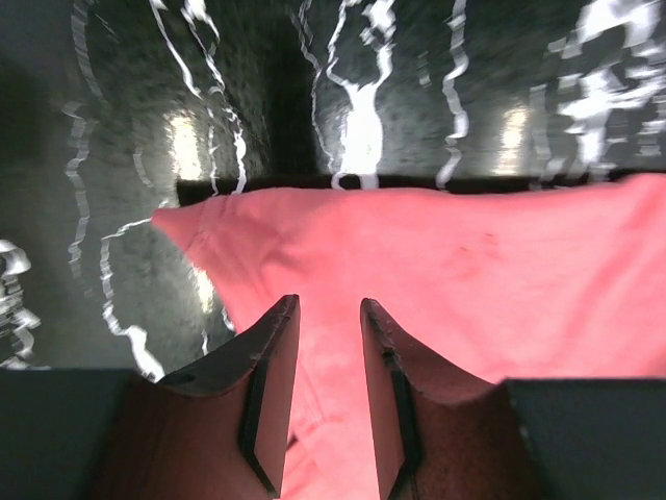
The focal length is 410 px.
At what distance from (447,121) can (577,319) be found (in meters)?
0.13

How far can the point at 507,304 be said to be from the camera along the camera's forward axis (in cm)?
20.1

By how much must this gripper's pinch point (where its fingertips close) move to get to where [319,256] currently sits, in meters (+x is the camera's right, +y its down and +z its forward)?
(-0.004, -0.018, 0.029)

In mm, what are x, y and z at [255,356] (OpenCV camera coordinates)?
(-17, 22, 87)

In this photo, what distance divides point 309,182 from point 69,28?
0.321 ft

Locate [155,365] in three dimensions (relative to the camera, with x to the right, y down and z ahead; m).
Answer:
(-0.090, 0.056, 0.203)

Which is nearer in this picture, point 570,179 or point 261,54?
point 261,54

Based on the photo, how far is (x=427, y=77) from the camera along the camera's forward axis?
6.18 inches

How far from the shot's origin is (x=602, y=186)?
18.3 centimetres

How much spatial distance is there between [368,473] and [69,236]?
208 millimetres

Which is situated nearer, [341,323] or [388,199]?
[388,199]

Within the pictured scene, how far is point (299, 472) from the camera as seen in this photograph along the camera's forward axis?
0.791 ft

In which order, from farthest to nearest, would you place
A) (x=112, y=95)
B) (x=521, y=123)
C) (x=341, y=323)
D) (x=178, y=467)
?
1. (x=341, y=323)
2. (x=521, y=123)
3. (x=112, y=95)
4. (x=178, y=467)

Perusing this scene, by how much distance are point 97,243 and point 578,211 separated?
21.2 centimetres

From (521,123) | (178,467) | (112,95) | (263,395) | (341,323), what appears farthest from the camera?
(341,323)

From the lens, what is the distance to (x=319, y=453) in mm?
232

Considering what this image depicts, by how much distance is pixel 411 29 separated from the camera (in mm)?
149

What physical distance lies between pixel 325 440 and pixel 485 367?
0.10 metres

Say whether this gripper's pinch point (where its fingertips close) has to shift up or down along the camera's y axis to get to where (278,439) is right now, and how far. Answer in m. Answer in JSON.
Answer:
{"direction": "down", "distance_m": 0.027}

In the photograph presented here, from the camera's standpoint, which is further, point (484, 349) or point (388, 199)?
point (484, 349)

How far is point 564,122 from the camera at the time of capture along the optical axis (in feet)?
0.56

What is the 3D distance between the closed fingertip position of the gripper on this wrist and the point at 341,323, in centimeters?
5.1

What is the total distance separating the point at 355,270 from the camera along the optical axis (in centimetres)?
18.4

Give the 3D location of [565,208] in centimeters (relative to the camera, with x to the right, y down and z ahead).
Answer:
(10.4, -2.0, 18.1)

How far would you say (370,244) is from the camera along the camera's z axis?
0.583 ft

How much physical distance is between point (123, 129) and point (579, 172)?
19.4cm

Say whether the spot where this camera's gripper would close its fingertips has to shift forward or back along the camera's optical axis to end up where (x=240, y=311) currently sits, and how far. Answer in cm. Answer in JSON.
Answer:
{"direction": "forward", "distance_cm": 3.3}
